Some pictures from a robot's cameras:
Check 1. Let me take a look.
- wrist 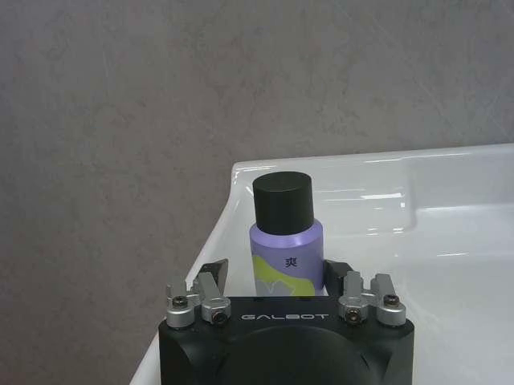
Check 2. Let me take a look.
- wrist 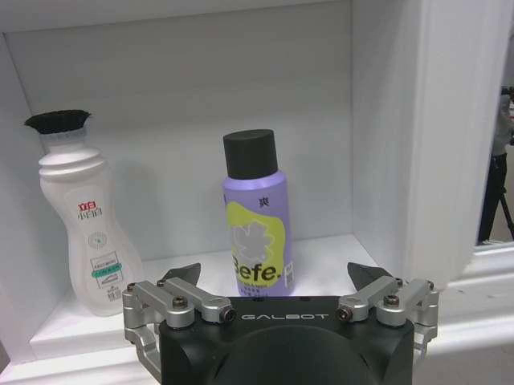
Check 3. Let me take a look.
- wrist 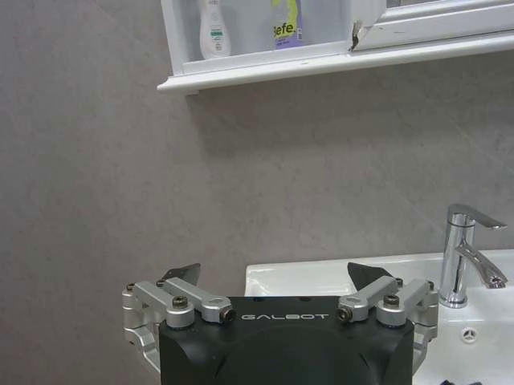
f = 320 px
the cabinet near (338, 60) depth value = 452 millimeters.
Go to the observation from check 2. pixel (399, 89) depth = 182 millimeters.
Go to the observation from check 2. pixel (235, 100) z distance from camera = 264 millimeters.
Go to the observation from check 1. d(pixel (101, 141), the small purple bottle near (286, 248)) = 367 millimeters.
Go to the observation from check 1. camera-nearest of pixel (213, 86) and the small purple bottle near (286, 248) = The small purple bottle near (286, 248).
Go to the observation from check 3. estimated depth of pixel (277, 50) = 477 millimeters.
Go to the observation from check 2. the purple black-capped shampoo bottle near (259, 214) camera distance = 204 millimeters.
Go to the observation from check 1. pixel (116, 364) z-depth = 618 millimeters.
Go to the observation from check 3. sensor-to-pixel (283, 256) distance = 675 millimeters.
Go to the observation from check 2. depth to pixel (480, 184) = 179 millimeters.
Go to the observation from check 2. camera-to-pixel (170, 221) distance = 296 millimeters.
